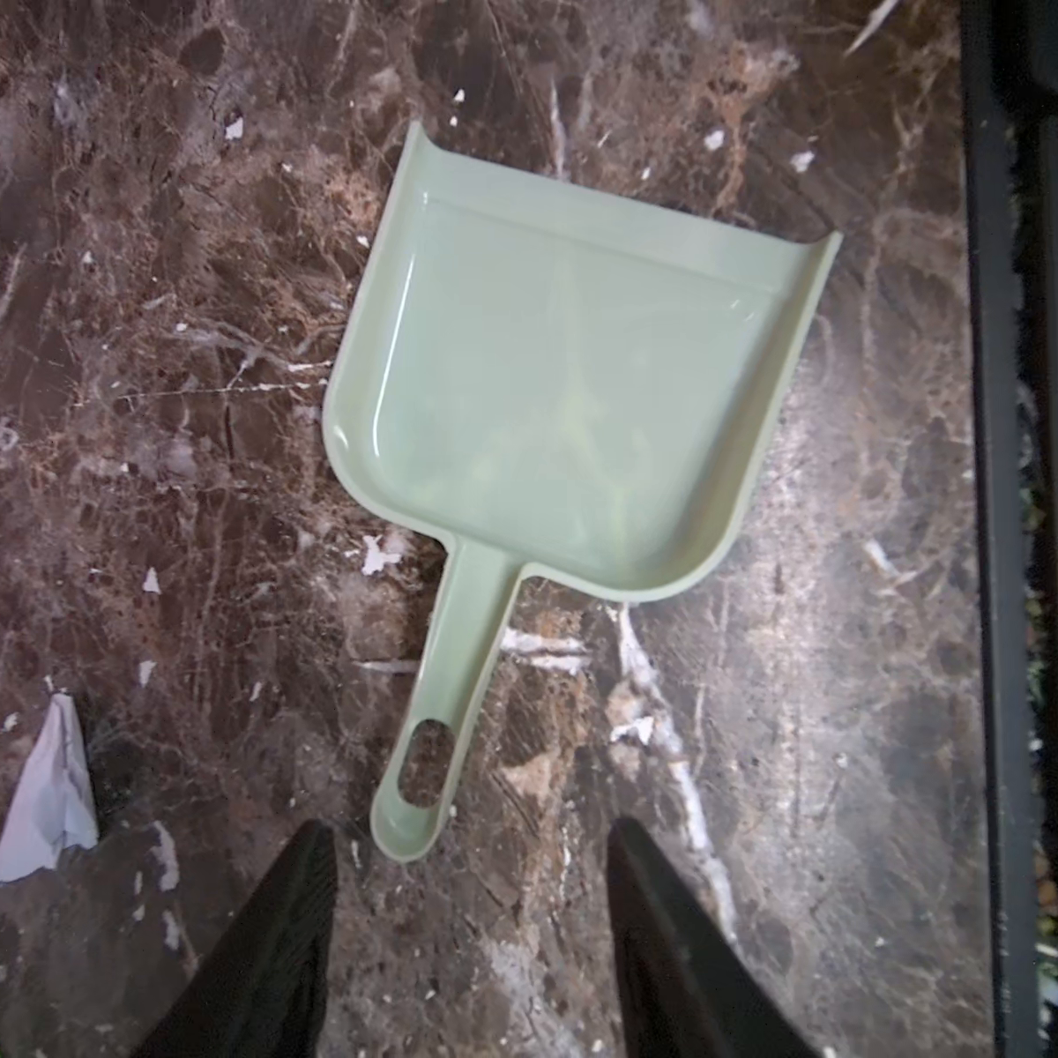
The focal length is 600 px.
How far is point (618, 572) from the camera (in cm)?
18.1
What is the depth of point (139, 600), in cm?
20.4
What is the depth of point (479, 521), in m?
0.188
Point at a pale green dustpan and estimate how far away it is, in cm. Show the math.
Pixel: (567, 358)
Endpoints: (409, 860), (620, 198)
Size in pixels = √((620 - 409)² + (860 - 198)²) = 695 px
Actual size ≈ 20.4 cm
Distance = focal length · actual size / size in pixels = 600 · 20.4 / 695 = 17.6 cm
